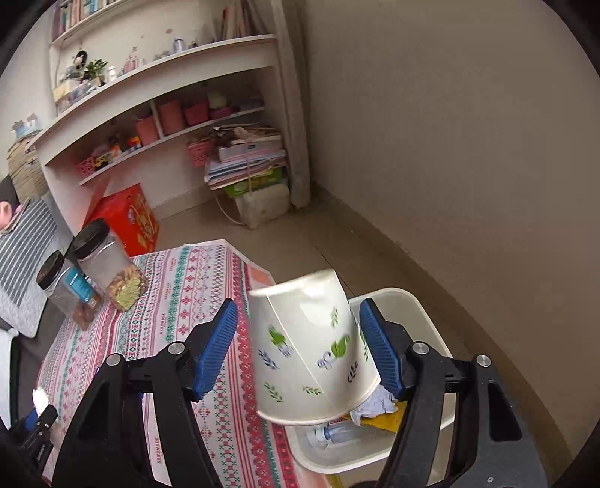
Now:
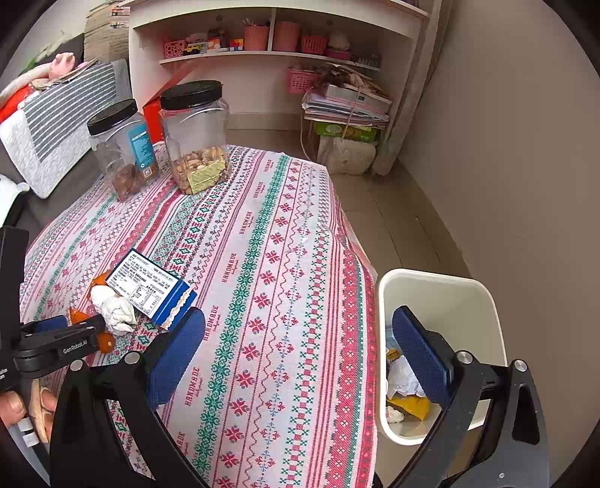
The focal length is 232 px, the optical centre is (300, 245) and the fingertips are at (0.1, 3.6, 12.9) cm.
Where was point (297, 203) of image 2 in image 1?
[194, 292]
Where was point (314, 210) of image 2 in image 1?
[208, 293]
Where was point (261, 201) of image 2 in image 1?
[169, 301]
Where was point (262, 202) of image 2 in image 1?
[170, 302]
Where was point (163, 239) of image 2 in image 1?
[117, 353]
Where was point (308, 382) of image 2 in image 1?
[226, 434]
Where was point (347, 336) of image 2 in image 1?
[247, 393]
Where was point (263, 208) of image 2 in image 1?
[170, 307]
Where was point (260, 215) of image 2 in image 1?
[169, 314]
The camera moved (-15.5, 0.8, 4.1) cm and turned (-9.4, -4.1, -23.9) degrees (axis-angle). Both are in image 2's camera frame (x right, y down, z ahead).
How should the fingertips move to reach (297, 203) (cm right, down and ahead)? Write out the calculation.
Match in image 1: (194, 292)
Lens distortion: too large to triangulate
Depth by eye ≈ 33.6 cm
Right of the camera = (x - centre x) · depth / focal length = (297 - 300) · 33.6 / 232 = -0.4 cm
Down from the camera = (y - centre y) · depth / focal length = (203 - 245) · 33.6 / 232 = -6.1 cm
From the fingertips = (right, down, depth) - fingertips = (-0.4, -6.1, 33.6) - (0.1, 3.6, 12.9) = (-0.5, -9.7, 20.7) cm
If I closed now, would that point be between the fingertips? no
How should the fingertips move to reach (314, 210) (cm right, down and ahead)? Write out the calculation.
Match in image 1: (208, 293)
Lens distortion: too large to triangulate
Depth by eye ≈ 32.9 cm
Right of the camera = (x - centre x) · depth / focal length = (314 - 300) · 32.9 / 232 = 2.0 cm
Down from the camera = (y - centre y) · depth / focal length = (210 - 245) · 32.9 / 232 = -5.0 cm
From the fingertips = (right, down, depth) - fingertips = (2.0, -5.0, 32.9) - (0.1, 3.6, 12.9) = (1.9, -8.6, 20.0) cm
If I closed now, would that point be between the fingertips? no
